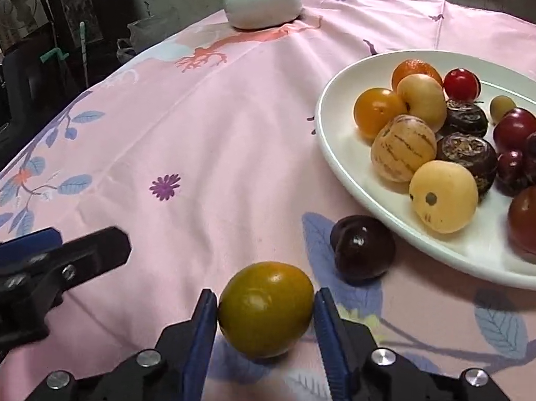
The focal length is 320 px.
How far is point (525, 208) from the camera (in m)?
0.13
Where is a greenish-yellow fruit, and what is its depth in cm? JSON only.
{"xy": [267, 309], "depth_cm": 11.3}
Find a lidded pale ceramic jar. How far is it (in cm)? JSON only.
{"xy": [263, 2], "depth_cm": 43.3}
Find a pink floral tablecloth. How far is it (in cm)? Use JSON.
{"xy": [179, 128], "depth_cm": 28.4}
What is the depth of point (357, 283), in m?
0.16
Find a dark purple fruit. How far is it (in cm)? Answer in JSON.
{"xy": [363, 250], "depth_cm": 14.3}
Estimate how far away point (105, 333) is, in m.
0.16
